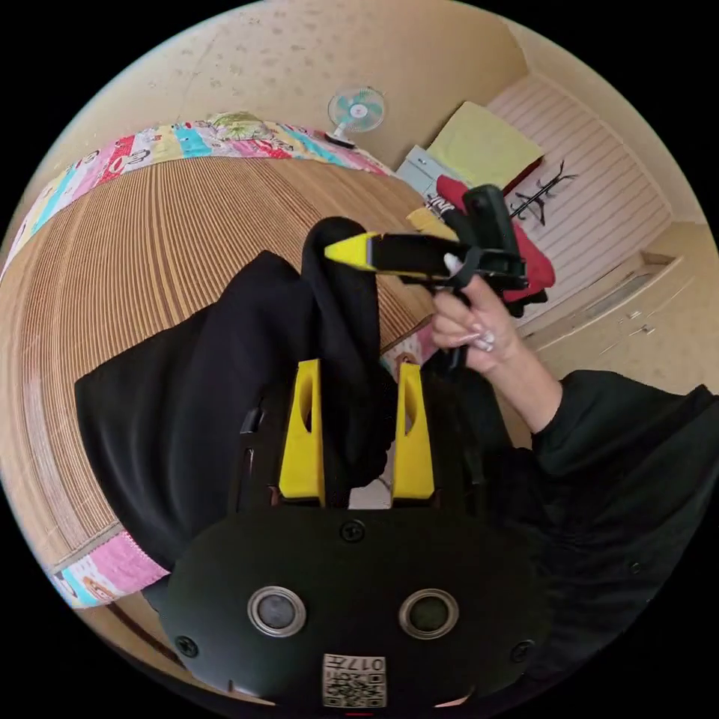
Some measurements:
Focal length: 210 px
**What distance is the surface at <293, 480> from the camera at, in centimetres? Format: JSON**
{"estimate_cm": 6.4}

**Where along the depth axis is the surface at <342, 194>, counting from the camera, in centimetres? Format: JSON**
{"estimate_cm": 61.4}

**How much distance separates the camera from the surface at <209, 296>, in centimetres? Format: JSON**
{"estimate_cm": 27.1}

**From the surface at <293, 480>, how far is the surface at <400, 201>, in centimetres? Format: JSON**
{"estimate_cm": 116.4}

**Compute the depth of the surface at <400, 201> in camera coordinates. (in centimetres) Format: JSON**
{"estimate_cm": 84.1}

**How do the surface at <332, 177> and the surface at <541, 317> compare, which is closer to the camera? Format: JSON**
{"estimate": "surface at <332, 177>"}

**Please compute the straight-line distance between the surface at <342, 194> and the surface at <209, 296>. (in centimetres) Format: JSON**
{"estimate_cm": 63.9}

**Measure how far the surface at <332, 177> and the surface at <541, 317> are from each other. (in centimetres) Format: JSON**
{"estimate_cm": 270.1}

